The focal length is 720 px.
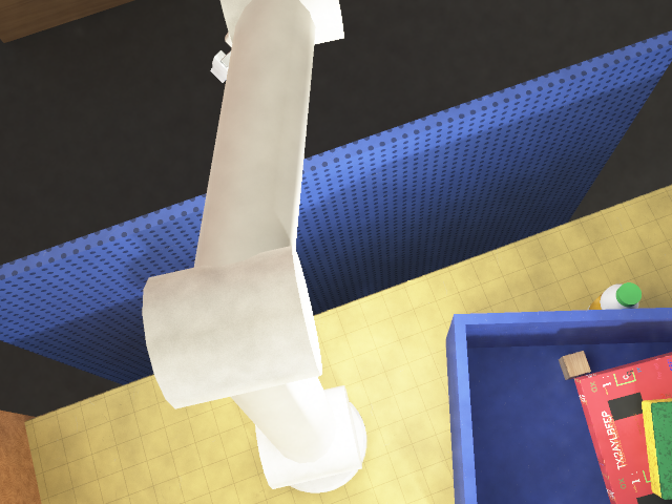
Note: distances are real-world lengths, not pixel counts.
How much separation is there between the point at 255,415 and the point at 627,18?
68.61 inches

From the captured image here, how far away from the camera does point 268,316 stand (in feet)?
1.745

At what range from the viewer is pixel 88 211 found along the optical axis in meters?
1.914

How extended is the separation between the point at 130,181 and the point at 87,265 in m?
0.969

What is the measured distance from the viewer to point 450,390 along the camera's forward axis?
1000 mm

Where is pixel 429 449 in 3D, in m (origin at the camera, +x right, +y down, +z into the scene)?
(0.134, 0.282, 1.026)

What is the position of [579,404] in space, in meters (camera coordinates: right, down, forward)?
(0.348, 0.219, 1.025)

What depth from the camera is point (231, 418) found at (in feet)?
3.489

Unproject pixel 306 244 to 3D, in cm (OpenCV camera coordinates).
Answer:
(-5.0, -1.3, 122.0)

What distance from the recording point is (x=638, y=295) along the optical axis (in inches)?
36.73

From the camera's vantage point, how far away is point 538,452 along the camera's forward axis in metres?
1.010

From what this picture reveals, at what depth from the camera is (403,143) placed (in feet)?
3.240

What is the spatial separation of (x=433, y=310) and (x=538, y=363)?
0.172 m

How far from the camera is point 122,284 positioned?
3.638ft

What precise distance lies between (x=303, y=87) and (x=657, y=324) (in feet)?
1.850

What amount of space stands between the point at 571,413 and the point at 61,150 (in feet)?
4.985

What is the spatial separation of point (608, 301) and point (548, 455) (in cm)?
23.3

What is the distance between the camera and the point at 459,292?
1093 mm
